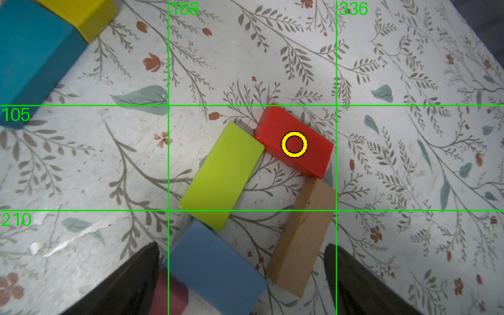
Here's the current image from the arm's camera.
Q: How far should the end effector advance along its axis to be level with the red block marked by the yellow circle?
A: 57 mm
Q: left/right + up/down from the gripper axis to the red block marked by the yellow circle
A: 35 mm right / 36 mm up
